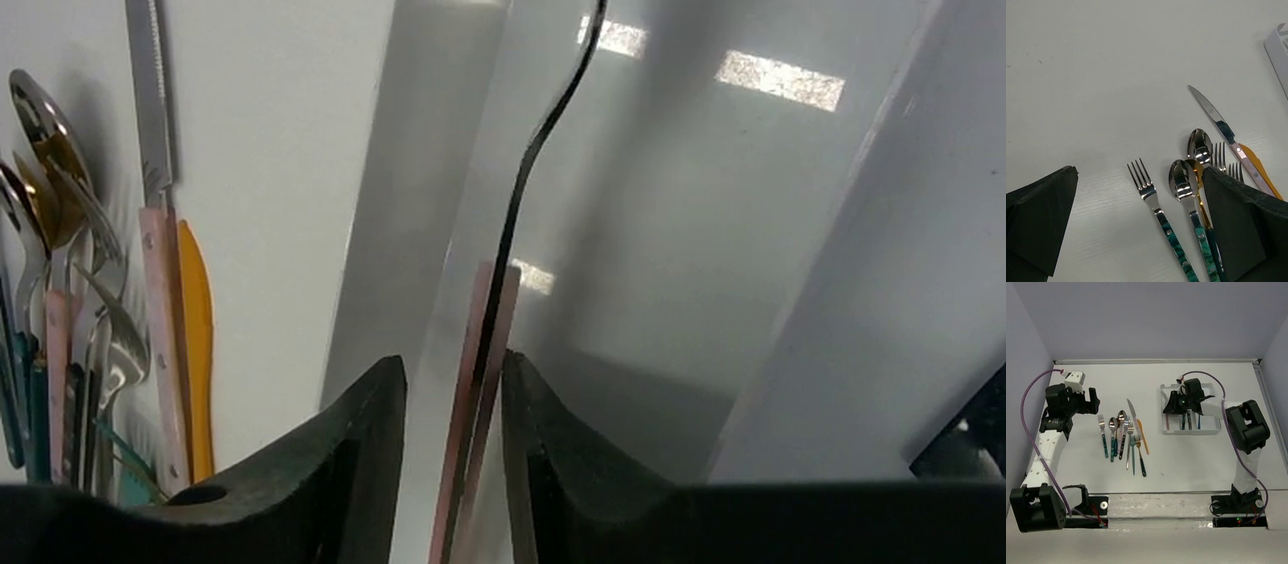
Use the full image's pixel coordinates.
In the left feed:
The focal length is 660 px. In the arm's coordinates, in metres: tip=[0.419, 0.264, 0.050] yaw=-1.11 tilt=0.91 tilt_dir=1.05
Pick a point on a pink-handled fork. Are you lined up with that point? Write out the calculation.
Pink-handled fork: at (515, 213)
Going straight down, the gripper lands at: (456, 365)
Offset right in the image ≈ 0.010 m
Offset up in the image ≈ 0.034 m
Image right, in the arm's axes = (cos(yaw), sin(yaw)) = (cos(-1.11), sin(-1.11)) = (0.445, -0.896)
Image up, in the arm's axes = (-sin(yaw), cos(yaw)) = (0.896, 0.445)
Move = offset right × image right + offset up × image up = 0.010 × (0.445, -0.896) + 0.034 × (0.896, 0.445) = (0.035, 0.006) m
Goal = tip + move = (0.419, 0.264) + (0.035, 0.006) = (0.454, 0.270) m
Length of the move = √(0.035² + 0.006²) = 0.036 m
Lined up (within 0.02 m)? 0.036 ≥ 0.02, so no
